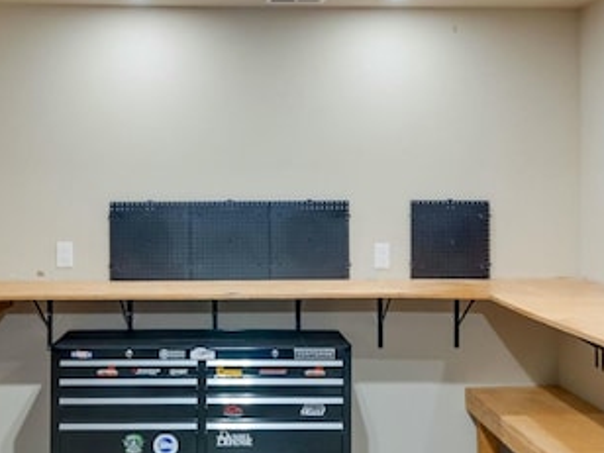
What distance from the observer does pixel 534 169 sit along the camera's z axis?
384 centimetres

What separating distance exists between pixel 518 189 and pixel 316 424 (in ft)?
5.27

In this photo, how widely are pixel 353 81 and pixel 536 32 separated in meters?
0.99

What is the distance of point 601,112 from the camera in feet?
11.9

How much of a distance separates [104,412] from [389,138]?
1951 millimetres

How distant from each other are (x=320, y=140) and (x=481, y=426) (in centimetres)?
167

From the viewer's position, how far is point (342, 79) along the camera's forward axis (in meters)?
3.72

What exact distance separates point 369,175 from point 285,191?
45cm

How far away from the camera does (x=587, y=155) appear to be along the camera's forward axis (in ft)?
12.4

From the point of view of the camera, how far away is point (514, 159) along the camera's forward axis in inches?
151

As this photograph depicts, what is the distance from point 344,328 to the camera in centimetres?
377

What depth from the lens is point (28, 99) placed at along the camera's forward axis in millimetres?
3553

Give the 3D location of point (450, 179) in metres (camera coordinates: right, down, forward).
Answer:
(0.76, -0.25, 3.80)

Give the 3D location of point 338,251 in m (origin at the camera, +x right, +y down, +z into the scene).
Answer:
(0.18, 0.13, 3.72)

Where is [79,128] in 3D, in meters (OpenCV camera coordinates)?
(-1.15, -0.51, 3.59)

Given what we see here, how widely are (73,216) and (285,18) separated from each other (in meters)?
1.50

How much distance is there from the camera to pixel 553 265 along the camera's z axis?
3.86 metres

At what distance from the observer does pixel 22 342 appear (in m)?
3.62
